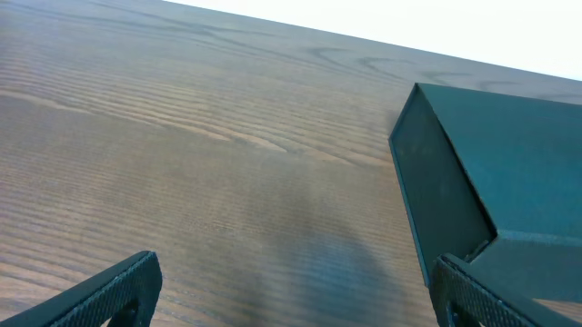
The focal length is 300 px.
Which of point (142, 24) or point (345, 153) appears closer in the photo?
point (345, 153)

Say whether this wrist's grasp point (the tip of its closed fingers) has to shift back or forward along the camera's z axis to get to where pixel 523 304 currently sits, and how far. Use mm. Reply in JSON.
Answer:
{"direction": "back", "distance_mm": 33}

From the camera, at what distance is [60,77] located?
0.36 meters

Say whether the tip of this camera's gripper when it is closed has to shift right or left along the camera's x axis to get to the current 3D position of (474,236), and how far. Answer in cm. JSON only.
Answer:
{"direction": "right", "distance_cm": 11.6}

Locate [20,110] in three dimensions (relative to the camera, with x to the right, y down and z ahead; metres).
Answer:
(-0.289, -0.057, 0.309)

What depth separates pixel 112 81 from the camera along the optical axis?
0.37m

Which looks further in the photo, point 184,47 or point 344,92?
point 184,47

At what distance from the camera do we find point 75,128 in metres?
0.30

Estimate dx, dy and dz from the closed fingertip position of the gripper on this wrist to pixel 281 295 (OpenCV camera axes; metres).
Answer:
(-0.008, 0.062, 0.120)

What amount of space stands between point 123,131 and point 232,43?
249 millimetres

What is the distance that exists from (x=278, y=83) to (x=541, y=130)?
0.30 m

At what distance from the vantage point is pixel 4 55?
1.219 ft

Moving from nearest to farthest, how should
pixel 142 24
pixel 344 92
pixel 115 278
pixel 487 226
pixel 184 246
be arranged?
pixel 115 278 → pixel 487 226 → pixel 184 246 → pixel 344 92 → pixel 142 24

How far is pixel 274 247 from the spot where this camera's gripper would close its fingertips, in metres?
0.15

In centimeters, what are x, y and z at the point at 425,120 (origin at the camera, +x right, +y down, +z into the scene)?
(12.0, -4.0, 26.7)

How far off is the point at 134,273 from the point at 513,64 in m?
0.73

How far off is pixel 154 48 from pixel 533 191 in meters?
0.48

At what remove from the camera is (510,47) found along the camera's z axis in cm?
56.2

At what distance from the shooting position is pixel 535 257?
0.19m

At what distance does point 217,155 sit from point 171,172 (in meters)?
0.05

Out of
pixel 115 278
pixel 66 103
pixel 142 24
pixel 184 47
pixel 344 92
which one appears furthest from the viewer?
pixel 142 24

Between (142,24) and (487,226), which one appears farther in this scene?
(142,24)

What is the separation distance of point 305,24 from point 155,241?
49.6 centimetres

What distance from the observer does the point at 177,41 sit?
0.46 m

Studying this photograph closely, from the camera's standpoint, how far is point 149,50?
43.0 centimetres

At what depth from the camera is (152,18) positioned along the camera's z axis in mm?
503

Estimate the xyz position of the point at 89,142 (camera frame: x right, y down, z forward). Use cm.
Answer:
(-20.3, -2.2, 29.2)
